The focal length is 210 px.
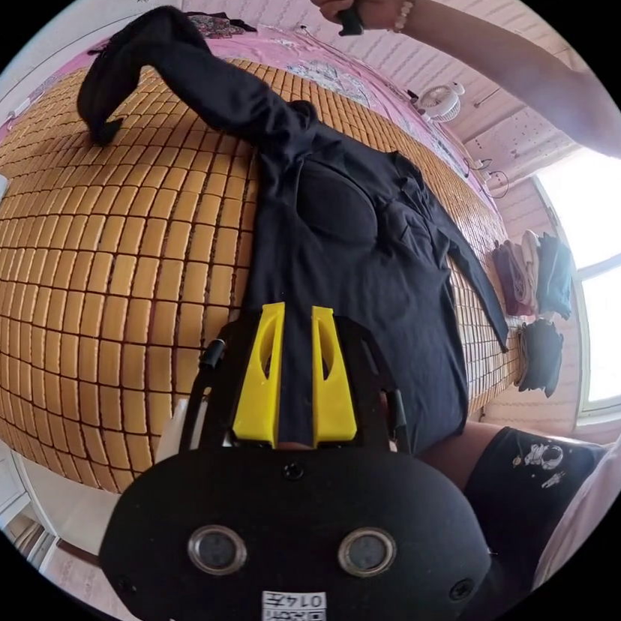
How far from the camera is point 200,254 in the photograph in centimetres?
25.0

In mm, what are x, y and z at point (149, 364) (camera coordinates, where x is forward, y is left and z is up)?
(202, 190, -66)

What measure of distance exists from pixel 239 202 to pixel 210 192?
49 millimetres

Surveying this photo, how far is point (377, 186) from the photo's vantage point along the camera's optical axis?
0.45m

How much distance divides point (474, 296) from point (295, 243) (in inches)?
25.57

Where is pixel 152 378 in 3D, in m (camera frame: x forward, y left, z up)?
(0.201, 0.186, -0.082)

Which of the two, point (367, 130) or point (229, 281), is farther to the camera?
point (367, 130)

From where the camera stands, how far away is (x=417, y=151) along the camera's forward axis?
2.262ft

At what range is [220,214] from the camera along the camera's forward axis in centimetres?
27.1

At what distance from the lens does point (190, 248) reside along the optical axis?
0.805ft

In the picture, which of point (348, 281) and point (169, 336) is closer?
point (169, 336)

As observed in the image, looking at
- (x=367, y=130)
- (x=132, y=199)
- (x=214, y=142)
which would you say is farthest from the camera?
(x=367, y=130)

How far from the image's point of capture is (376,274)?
0.37 m

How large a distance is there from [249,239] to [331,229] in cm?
13.5

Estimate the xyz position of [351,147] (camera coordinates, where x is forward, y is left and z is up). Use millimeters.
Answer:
(439, -109, 414)

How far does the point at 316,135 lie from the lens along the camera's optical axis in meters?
0.38

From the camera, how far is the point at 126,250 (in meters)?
0.20

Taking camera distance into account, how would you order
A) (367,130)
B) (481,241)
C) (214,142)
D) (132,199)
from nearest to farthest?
(132,199) → (214,142) → (367,130) → (481,241)

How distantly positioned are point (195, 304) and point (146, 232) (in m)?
0.12

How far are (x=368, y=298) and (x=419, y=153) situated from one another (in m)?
0.83

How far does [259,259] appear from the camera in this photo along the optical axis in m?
0.27

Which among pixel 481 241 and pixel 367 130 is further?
pixel 481 241

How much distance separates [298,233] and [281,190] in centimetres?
8.2
